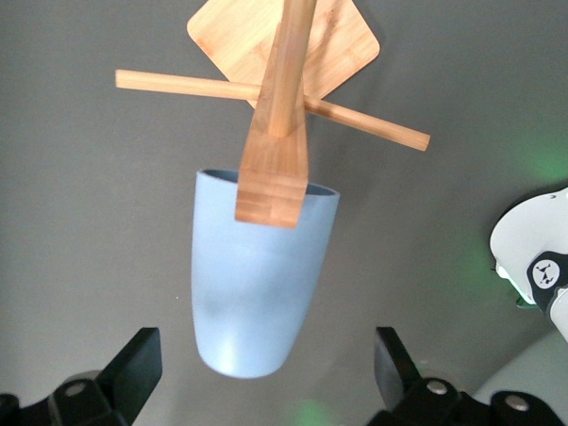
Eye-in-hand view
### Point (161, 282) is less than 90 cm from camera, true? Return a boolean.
True

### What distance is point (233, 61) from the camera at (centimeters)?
It's about 41.9 cm away.

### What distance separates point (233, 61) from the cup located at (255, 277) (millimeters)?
~321 mm

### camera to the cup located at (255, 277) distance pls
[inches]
Close to 7.0 in.

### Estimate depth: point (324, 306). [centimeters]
67.4 cm from the camera.

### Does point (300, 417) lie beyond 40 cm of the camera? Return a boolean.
True

